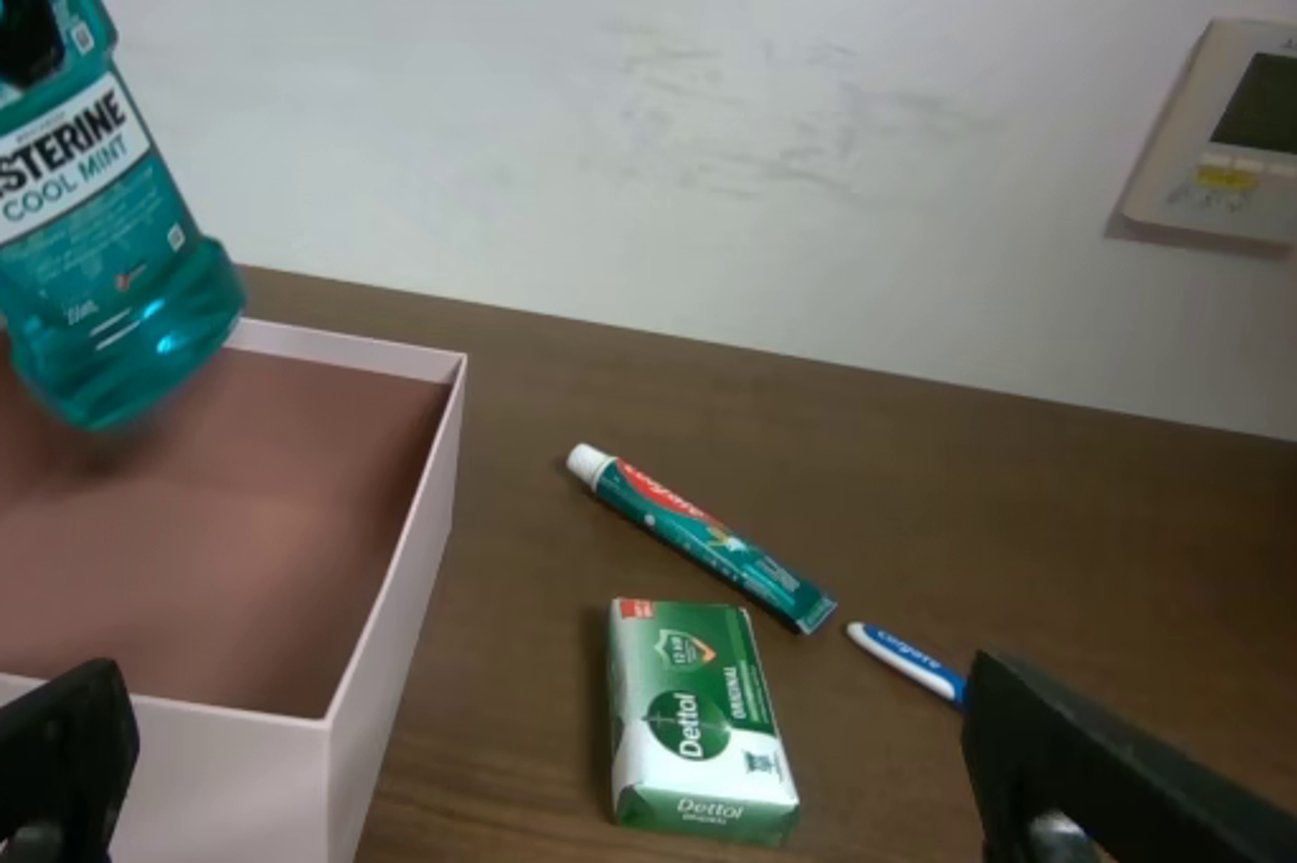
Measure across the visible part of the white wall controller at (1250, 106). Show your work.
True size ~ 13.0 cm
Opposite edges: (1233, 237), (1261, 23)
Size in the image = sqrt((1261 - 1233)**2 + (237 - 23)**2) = 216 px
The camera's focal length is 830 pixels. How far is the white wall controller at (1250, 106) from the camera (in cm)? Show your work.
Depth = focal length * true size / size in the image = 830 * 13.0 / 216 = 50.0 cm
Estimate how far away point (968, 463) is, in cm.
51.7
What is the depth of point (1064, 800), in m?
0.08
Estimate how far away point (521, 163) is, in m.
0.58
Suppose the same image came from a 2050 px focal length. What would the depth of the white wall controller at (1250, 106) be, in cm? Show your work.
Depth = focal length * true size / size in the image = 2050 * 13.0 / 216 = 123.4 cm
